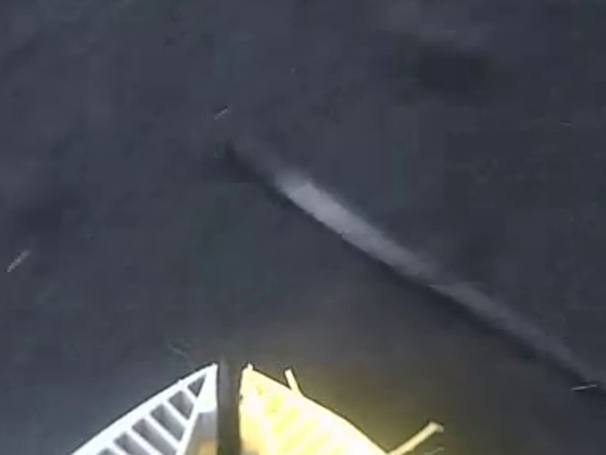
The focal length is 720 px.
Operator: Which is the more distant of the spot at <42, 66> and the spot at <495, 425>?
Robot: The spot at <42, 66>
Operator: Which is the more distant of the spot at <27, 177> and the spot at <147, 423>?
Robot: The spot at <27, 177>
Operator: How distant is the spot at <563, 322> from the spot at <379, 161> in centimetres?
Robot: 4.9 cm
Operator: distance from camera to the spot at <379, 161> in centimetres?
Robot: 15.2 cm
Operator: At what distance from the camera does the spot at <563, 322> appear in centimetres?
Robot: 13.9 cm
